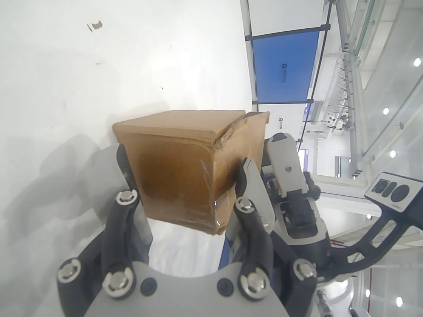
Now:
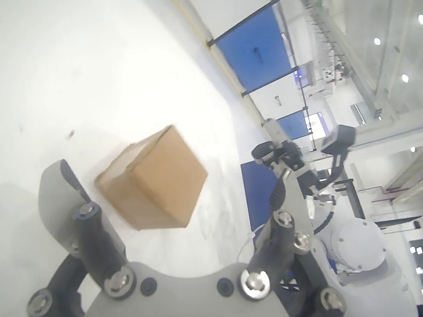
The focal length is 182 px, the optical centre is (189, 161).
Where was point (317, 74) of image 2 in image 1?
[321, 116]
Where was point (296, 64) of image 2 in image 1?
[312, 97]
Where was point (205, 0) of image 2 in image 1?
out of view
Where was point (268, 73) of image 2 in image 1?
[284, 94]
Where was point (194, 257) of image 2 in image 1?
[176, 254]
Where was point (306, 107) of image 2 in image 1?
[300, 140]
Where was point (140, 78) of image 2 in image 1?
[202, 15]
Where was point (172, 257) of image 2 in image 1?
[157, 249]
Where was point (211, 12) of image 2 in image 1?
[261, 7]
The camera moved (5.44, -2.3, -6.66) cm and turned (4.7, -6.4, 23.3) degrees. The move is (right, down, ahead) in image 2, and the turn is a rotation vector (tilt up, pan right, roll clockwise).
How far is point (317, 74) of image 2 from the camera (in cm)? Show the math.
Same point in image 1: (321, 116)
Lens distortion: too large to triangulate
Estimated depth ~ 582.8 cm
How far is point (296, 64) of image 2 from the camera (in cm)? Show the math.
Same point in image 1: (312, 97)
Lens distortion: small
With the camera's turn undone = (312, 97) rotated by (-4.7, 6.4, -23.3) degrees = (303, 60)
Shift in x = 303 - 296 = 7 px, too small to triangulate
Estimated depth ~ 332.6 cm
